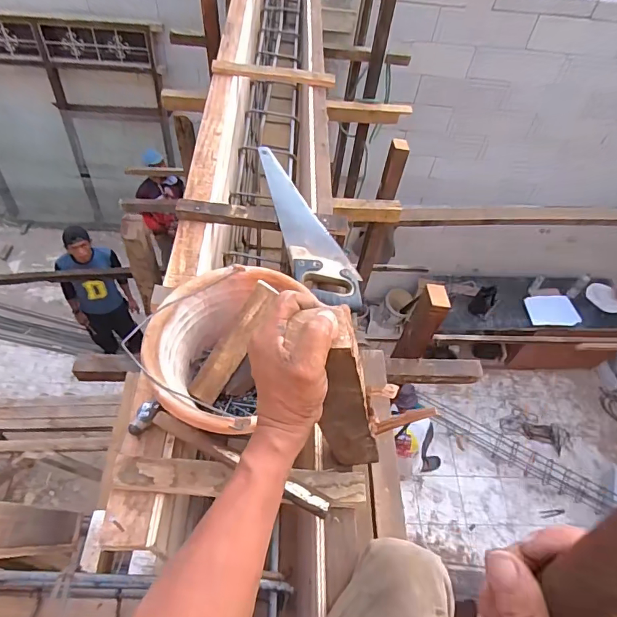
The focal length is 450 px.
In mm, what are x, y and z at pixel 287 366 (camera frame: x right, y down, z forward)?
(-17, 47, 360)

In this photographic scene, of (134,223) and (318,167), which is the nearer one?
(134,223)

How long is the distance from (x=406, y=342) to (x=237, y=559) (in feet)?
3.157

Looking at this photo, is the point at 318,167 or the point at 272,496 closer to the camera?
the point at 272,496

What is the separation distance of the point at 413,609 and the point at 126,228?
759 millimetres

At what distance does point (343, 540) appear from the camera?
1.940ft

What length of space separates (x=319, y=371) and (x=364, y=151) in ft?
6.857

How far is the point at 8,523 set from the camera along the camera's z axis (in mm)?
645

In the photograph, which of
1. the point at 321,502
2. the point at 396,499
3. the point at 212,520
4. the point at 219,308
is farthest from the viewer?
the point at 396,499

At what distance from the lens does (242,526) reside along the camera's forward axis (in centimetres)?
33.4

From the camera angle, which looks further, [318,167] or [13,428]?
[13,428]

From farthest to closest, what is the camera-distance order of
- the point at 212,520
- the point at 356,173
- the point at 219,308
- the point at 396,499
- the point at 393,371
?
the point at 356,173 → the point at 393,371 → the point at 396,499 → the point at 219,308 → the point at 212,520

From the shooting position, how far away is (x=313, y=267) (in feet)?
2.612

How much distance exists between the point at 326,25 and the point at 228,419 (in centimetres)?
263.7

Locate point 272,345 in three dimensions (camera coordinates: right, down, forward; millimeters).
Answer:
(-30, 31, 376)

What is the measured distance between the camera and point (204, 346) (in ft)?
2.347

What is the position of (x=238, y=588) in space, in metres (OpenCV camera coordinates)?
(-0.049, 0.197, 0.314)

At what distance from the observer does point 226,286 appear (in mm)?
681

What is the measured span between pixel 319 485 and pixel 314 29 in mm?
1412

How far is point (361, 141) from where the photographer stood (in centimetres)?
222.0

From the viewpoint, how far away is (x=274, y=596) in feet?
1.882

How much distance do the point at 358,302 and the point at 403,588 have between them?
42.2 centimetres

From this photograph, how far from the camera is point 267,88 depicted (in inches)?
53.35
